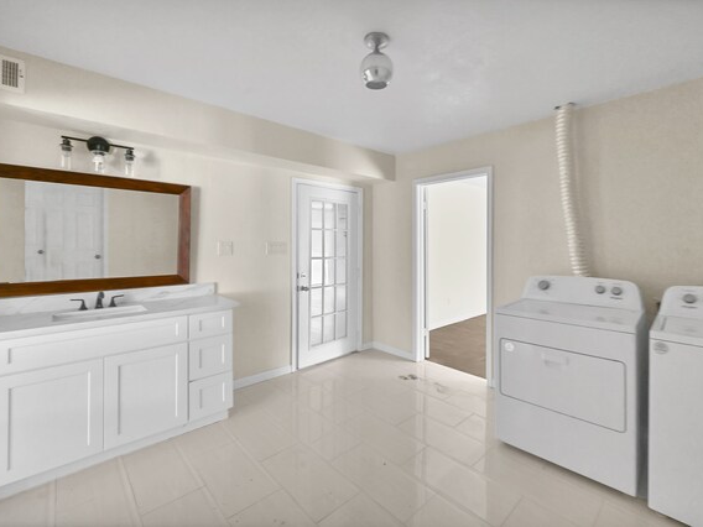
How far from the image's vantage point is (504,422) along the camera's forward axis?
7.11 ft

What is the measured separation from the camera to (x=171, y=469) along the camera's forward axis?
203 cm

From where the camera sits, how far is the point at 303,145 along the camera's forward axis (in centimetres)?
304

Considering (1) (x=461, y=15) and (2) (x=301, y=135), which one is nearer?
(1) (x=461, y=15)

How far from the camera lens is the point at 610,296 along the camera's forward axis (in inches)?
85.4

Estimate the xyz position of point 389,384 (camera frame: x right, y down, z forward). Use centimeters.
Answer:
(36, 114, 319)

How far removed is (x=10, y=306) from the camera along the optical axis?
7.01ft

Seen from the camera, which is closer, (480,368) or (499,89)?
(499,89)

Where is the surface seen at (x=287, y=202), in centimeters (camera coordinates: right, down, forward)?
(-63, -61, 339)

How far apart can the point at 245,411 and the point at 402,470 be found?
53.3 inches

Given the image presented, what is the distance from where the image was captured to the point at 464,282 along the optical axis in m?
5.79

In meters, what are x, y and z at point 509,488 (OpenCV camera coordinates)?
(0.86, 1.23, 1.83)

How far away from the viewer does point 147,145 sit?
2575 millimetres

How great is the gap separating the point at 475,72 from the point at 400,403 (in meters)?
2.47

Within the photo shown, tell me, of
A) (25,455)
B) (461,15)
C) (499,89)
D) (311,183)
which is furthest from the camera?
(311,183)

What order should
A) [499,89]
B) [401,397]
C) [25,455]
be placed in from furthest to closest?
[401,397] → [499,89] → [25,455]

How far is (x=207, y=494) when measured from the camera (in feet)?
5.97

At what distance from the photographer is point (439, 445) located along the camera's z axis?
2215mm

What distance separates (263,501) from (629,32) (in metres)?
2.97

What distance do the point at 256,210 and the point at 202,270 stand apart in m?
0.73

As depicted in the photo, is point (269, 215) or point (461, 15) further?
point (269, 215)

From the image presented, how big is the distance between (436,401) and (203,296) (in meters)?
2.13

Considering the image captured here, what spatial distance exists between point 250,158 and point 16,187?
4.88ft
